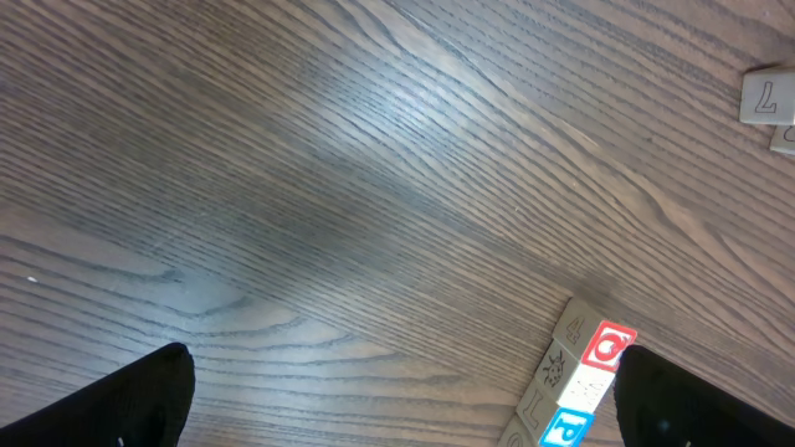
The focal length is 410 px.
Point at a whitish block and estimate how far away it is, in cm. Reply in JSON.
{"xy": [768, 85], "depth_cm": 22.9}
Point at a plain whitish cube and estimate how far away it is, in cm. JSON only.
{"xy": [573, 383], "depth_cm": 24.2}
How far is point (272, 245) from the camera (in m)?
0.210
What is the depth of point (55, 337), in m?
0.199
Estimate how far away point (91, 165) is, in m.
0.181
